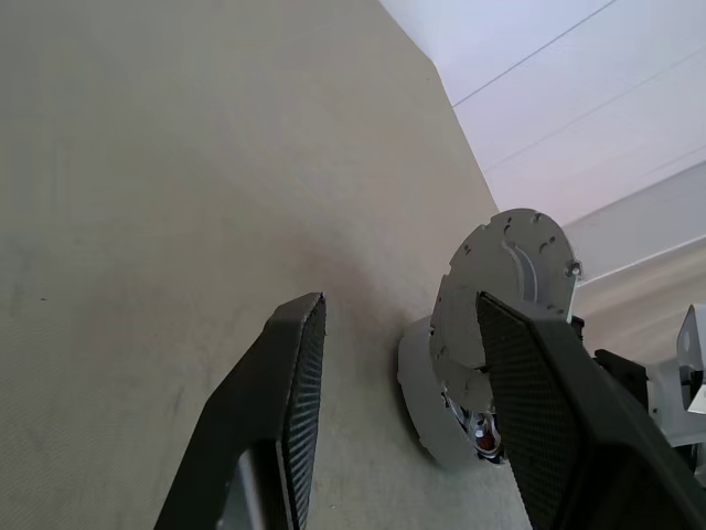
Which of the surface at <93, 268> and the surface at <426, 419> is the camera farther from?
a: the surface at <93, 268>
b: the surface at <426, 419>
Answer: b
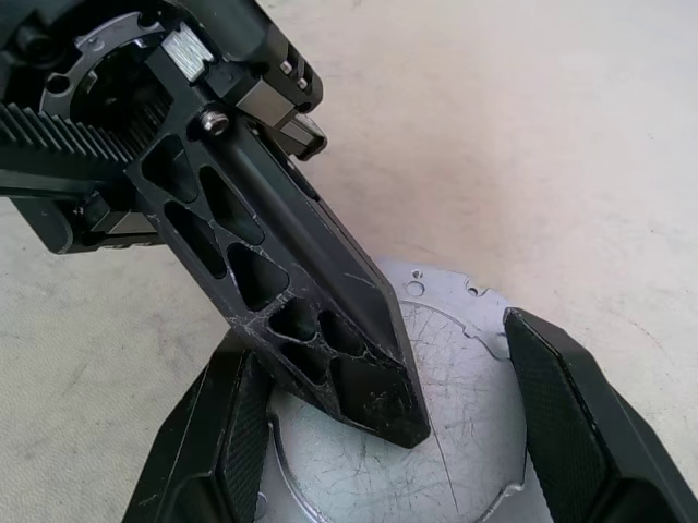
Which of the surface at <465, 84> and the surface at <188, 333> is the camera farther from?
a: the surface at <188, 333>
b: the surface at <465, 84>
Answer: b
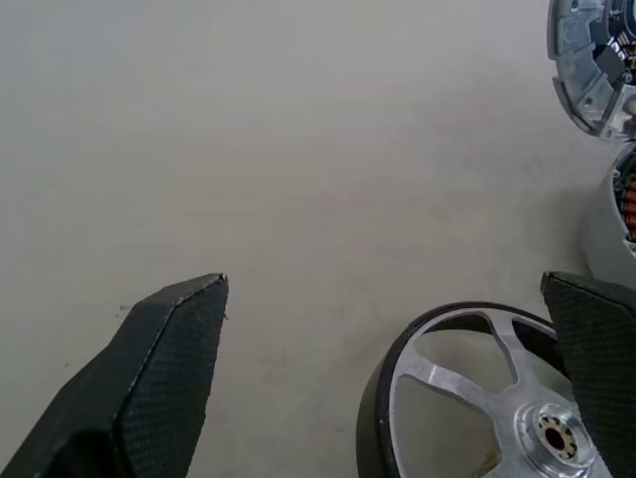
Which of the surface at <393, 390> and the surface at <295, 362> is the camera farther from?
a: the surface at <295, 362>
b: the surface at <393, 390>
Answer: a
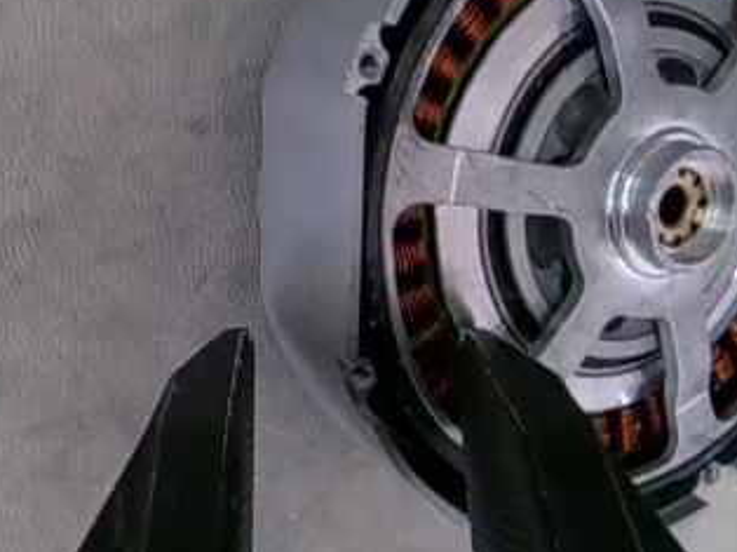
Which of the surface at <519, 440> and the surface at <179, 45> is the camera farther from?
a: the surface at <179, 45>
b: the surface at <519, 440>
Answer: a
